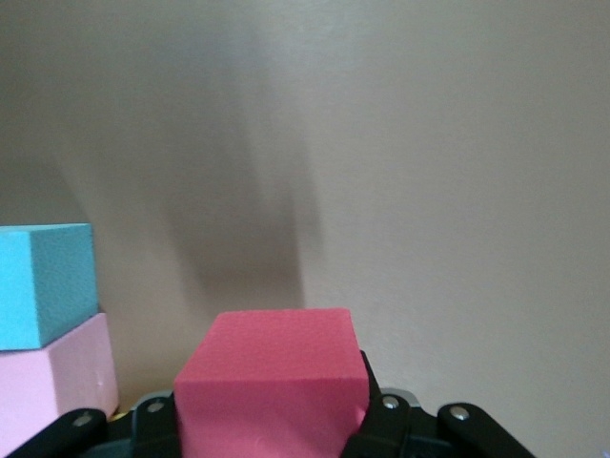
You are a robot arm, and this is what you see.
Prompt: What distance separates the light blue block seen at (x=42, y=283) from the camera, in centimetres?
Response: 18.6

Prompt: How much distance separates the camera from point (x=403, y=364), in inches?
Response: 10.0

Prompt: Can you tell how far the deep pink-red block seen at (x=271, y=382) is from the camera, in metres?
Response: 0.110

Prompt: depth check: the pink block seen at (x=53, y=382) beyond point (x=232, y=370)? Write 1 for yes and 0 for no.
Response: 1

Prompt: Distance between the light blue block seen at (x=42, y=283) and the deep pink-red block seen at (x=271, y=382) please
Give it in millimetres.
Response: 146

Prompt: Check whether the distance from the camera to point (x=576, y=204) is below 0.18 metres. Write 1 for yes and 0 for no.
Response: 0

